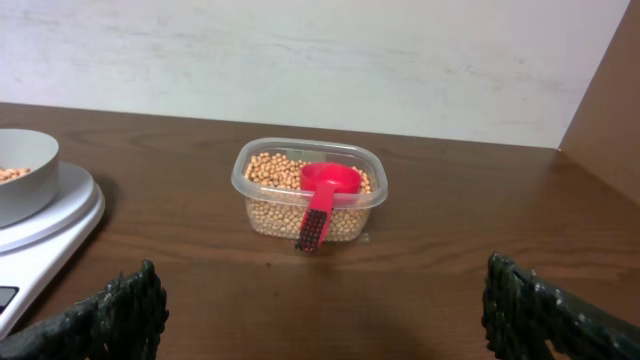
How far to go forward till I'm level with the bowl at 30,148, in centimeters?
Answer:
23.4
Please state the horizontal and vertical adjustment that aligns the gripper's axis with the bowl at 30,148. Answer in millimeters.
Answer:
291 to the left; 36 down
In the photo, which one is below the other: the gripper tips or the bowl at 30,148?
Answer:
the gripper tips
